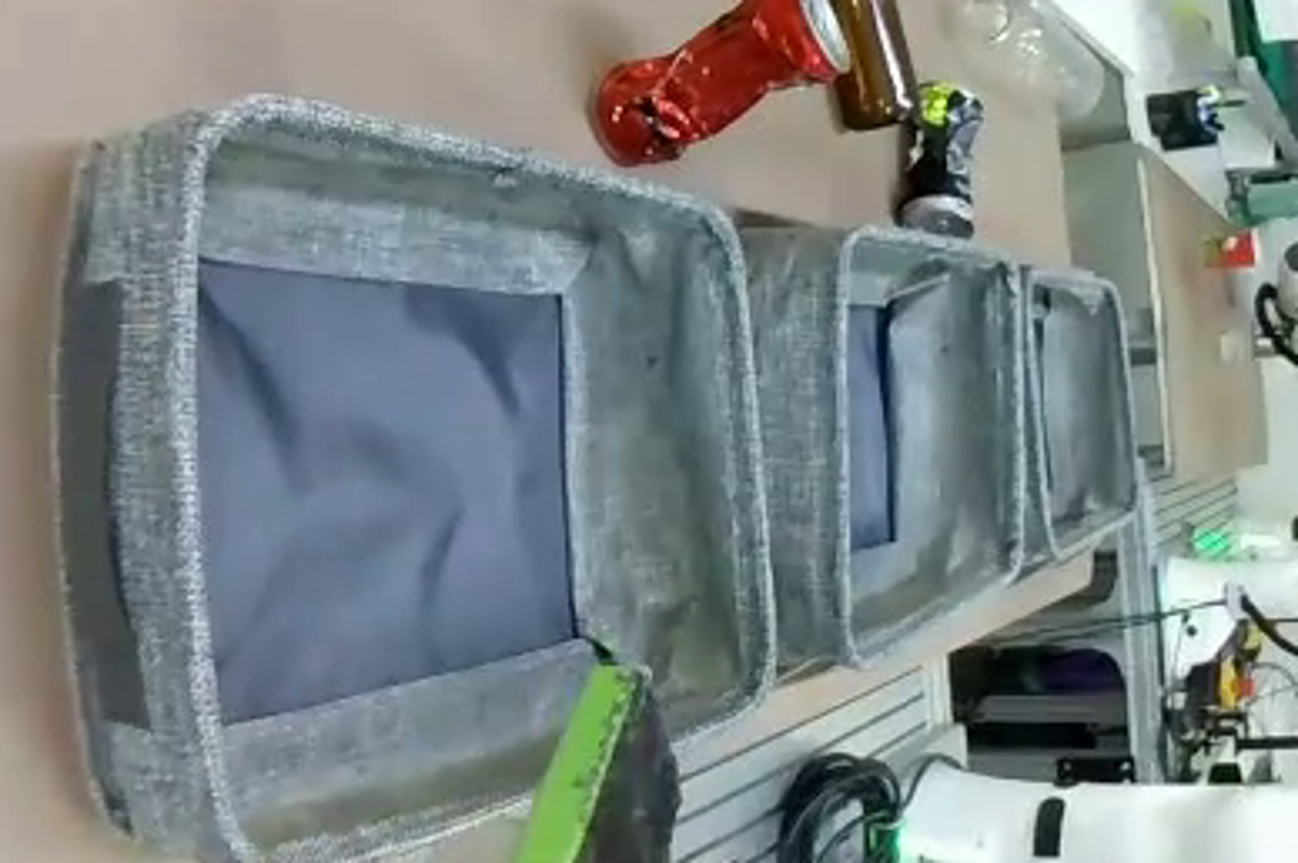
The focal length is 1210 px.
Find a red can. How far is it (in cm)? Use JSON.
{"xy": [664, 102], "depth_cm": 57.3}
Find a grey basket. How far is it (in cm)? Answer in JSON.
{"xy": [406, 386], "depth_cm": 45.9}
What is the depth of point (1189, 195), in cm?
235.8
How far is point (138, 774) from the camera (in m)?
0.310
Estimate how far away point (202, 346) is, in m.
0.375
